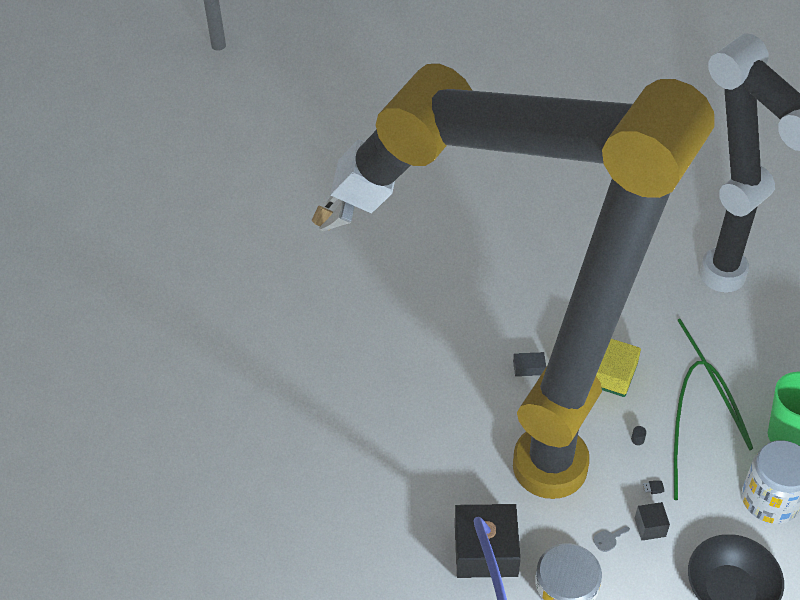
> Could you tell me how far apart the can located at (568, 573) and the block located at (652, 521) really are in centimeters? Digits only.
14
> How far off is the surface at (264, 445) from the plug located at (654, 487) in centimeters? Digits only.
56
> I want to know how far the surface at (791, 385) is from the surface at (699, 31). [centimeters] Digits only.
89
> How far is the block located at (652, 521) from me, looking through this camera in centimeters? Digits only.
165
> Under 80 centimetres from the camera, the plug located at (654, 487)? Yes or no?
No
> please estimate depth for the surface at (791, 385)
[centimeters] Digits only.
173
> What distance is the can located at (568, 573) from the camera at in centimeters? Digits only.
161
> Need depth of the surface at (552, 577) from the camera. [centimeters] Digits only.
160
